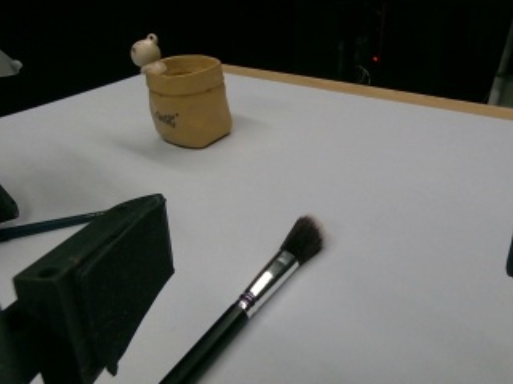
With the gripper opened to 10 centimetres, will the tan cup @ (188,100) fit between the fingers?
Yep

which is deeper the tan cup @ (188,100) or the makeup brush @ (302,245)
tan cup

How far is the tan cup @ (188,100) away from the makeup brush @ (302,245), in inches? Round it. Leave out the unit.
8

